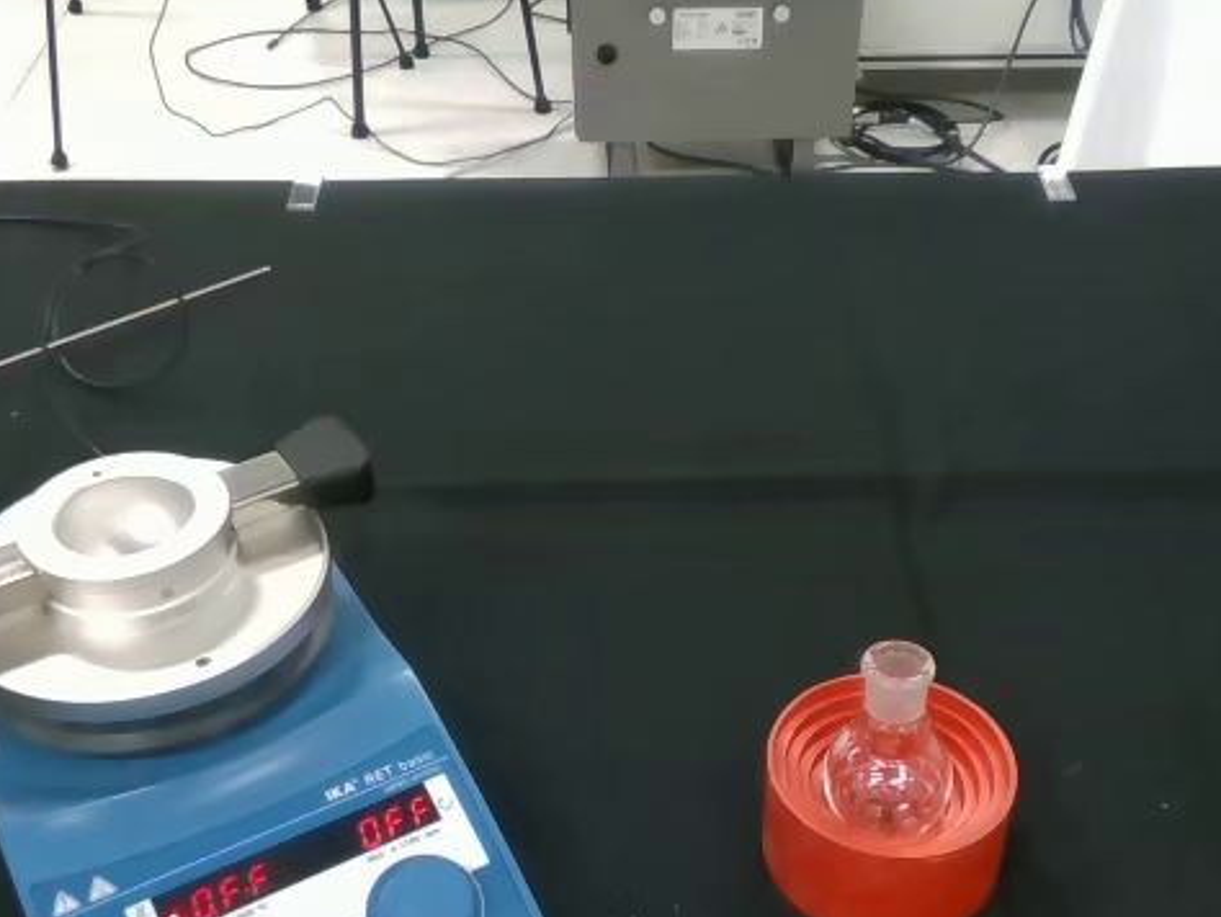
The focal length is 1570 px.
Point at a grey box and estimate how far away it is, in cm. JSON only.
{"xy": [719, 34], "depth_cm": 232.8}
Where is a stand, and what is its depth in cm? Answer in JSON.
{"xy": [882, 895], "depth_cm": 57.8}
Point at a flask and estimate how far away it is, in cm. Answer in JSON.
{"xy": [887, 750], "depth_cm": 59.0}
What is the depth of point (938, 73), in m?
2.792
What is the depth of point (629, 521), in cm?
78.0
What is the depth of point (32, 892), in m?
0.545
